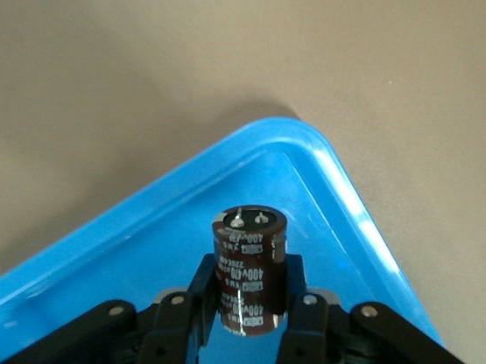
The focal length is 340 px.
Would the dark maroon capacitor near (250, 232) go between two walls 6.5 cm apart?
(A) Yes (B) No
A
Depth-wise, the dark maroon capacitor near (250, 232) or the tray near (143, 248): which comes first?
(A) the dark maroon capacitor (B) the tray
A
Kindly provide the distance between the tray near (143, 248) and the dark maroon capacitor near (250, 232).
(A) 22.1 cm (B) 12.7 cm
B
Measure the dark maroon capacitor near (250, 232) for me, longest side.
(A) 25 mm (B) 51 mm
B
